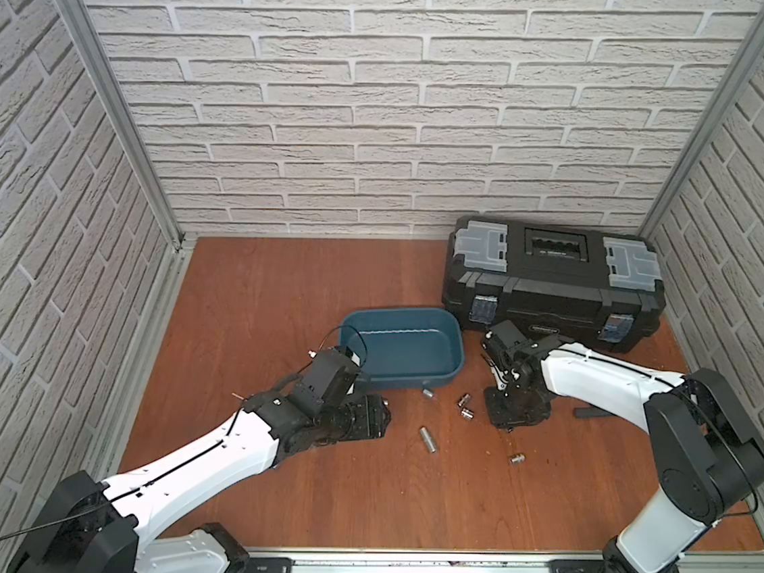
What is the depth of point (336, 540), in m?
0.81
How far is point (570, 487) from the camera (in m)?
0.86
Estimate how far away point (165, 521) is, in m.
0.46
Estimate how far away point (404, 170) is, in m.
1.12
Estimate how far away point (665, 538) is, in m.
0.57
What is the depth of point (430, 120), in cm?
101.9
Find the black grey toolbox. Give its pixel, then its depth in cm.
(590, 288), 91.6 cm
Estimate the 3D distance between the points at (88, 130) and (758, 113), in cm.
123.0
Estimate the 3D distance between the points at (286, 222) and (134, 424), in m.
0.57
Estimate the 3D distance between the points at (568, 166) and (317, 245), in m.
0.62
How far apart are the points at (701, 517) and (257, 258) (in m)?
0.99
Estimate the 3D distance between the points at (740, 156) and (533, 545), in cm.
81.1
